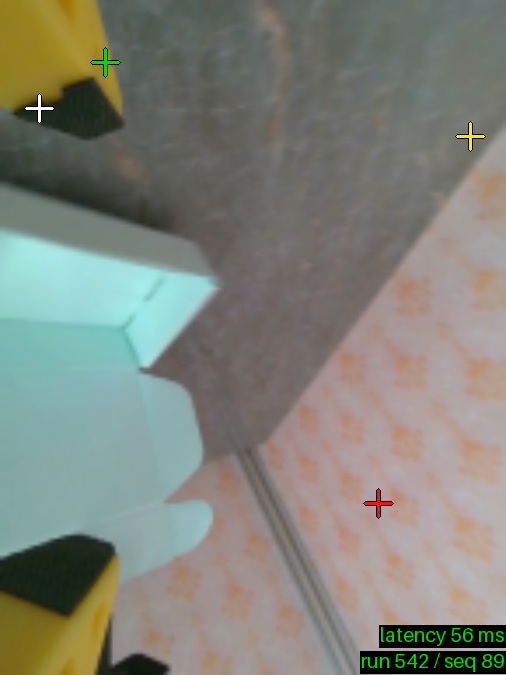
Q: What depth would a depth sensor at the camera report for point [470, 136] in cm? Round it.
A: Maybe 37 centimeters.
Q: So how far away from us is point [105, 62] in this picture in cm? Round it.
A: Around 8 centimeters.
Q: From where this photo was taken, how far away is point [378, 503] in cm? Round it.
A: That's 59 centimeters.
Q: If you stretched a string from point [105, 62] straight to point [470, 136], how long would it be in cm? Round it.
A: About 39 centimeters.
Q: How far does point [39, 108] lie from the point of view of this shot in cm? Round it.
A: 8 centimeters, roughly.
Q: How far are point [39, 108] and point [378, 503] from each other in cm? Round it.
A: About 62 centimeters.
